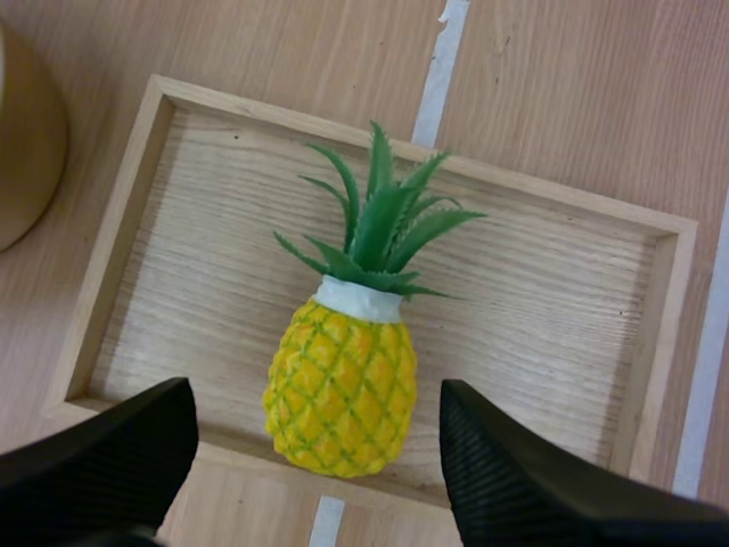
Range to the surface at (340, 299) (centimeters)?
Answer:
roughly 16.1cm
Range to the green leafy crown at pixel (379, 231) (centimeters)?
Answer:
roughly 15.7cm
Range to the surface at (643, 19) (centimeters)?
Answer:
roughly 23.2cm
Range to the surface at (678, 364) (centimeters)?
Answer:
roughly 21.7cm
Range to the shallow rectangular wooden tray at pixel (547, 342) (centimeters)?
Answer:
roughly 21.0cm
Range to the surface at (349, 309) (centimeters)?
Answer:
roughly 15.9cm
